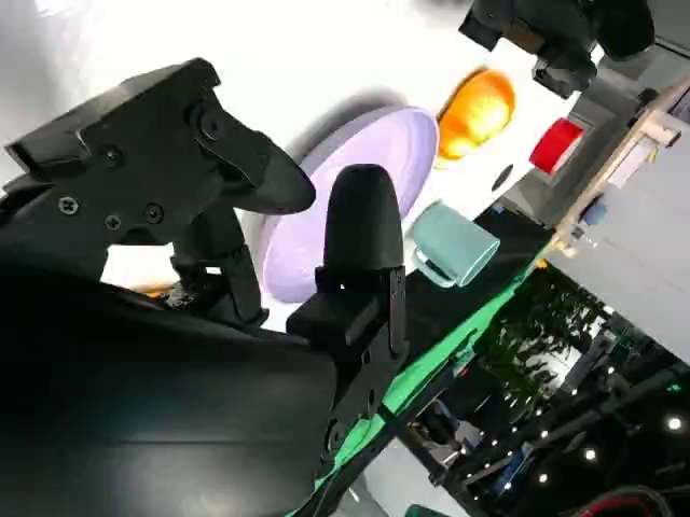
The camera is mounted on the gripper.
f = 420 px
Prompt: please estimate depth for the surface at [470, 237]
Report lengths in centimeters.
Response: 51.7 cm, roughly.

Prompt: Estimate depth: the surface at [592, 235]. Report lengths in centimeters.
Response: Maybe 245.3 cm.

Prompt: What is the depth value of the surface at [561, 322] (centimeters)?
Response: I'd say 412.9 cm.

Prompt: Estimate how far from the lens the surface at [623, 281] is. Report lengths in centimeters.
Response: It's 247.6 cm away.

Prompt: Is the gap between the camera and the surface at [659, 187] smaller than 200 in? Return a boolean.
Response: true

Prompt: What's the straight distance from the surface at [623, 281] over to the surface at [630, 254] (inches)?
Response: Roughly 8.2 in.

